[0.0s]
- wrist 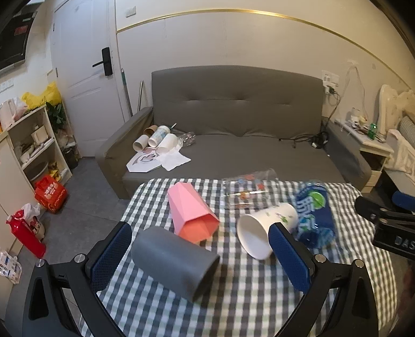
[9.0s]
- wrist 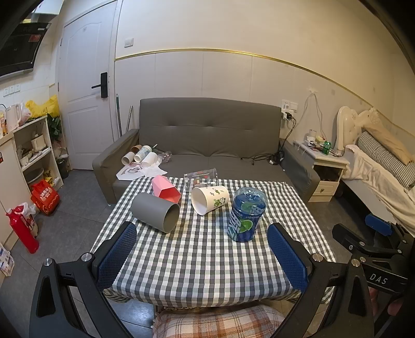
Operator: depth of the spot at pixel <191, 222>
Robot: 38.1 cm, roughly.
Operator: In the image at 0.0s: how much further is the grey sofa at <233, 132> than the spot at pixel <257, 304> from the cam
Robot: Estimated 86.7 cm.
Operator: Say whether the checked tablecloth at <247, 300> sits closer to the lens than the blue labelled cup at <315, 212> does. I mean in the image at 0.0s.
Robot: yes
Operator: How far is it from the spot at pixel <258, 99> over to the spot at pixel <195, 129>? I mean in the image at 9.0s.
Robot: Just about 58.7 cm.
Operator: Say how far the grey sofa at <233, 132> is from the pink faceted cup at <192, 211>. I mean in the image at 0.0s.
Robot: Around 86.8 cm.
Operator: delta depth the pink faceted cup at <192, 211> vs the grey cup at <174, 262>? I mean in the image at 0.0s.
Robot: It's 7.1 cm deeper.
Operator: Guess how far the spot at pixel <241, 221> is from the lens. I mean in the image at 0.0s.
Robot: It's about 23.4 cm away.
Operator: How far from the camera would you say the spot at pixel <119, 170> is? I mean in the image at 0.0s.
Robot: The camera is 75.6 cm from the spot at pixel <119, 170>.
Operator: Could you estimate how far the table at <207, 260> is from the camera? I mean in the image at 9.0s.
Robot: 29.1 cm, roughly.
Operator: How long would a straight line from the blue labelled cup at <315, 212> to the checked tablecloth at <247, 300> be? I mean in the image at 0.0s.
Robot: My estimate is 16.2 cm.
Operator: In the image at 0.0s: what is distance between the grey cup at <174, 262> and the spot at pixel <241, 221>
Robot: Roughly 11.9 cm in a straight line.
